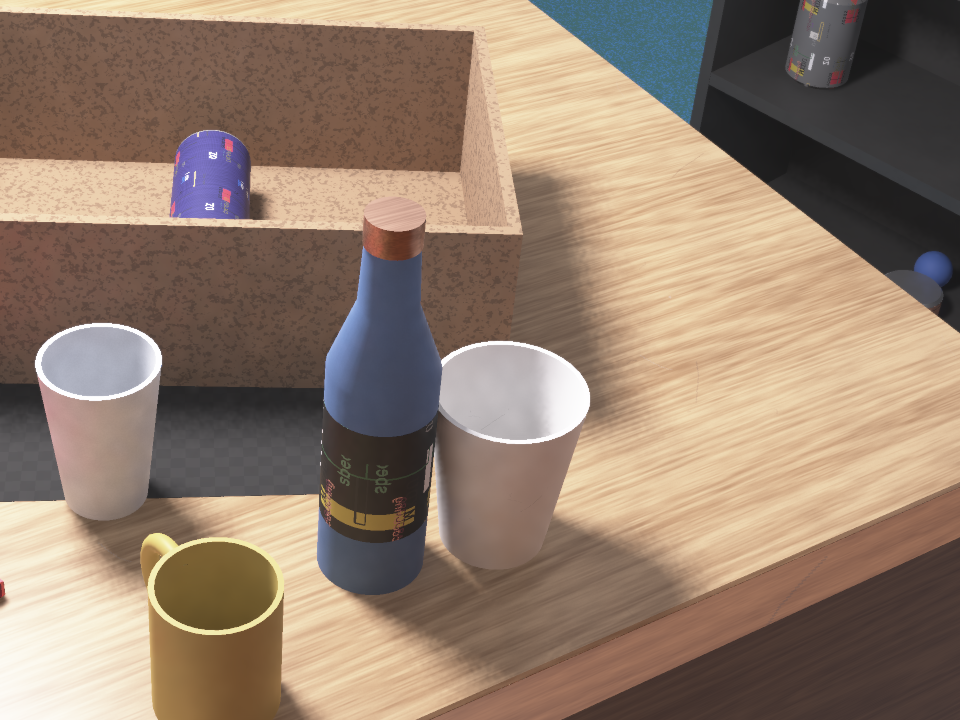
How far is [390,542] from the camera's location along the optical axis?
930mm

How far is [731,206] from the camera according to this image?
4.260 ft

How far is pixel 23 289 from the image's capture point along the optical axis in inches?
40.22

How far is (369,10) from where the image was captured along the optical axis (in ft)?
4.893

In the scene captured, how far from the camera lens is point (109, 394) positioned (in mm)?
985

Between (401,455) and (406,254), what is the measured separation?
11.7 cm

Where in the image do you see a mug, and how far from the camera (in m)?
(213,601), 0.887 m

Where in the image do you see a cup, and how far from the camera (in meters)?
(103, 426), 0.926 meters

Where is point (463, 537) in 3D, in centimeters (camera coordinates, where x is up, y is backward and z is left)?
(-9.9, -96.5, 0.9)

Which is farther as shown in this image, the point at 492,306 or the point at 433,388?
the point at 492,306

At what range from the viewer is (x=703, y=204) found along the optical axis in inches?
51.06

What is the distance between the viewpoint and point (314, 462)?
1.033m

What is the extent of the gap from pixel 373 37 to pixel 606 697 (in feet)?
2.441

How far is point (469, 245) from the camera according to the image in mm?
1029

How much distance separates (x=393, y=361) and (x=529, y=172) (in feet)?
1.566

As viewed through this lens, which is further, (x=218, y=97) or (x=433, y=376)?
(x=218, y=97)

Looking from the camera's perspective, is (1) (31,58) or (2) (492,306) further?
(1) (31,58)

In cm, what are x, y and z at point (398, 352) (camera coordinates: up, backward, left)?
(0.4, -86.1, 4.0)

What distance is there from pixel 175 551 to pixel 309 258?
9.30 inches
